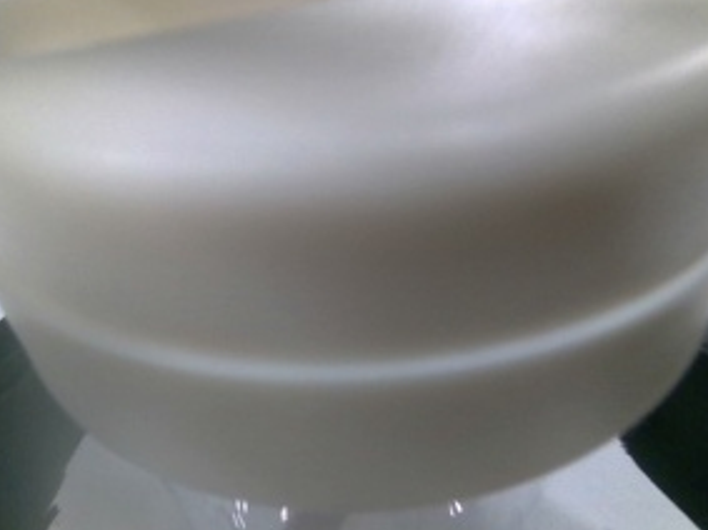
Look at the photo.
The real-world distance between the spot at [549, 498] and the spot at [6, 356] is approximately 12.3cm.
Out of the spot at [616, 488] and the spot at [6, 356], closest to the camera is the spot at [6, 356].
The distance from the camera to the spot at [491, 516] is 13.1cm.
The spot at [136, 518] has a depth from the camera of 12.8cm.
